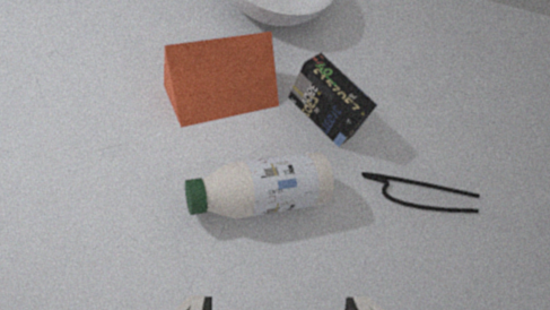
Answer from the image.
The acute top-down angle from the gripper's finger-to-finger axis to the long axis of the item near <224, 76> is 24 degrees.
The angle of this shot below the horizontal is 55 degrees.
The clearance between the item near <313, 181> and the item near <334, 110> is 5 cm.
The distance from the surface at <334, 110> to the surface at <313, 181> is 10 cm.
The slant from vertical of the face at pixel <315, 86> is 0 degrees.
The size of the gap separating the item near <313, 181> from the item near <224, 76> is 7 cm.
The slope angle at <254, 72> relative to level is 45 degrees.
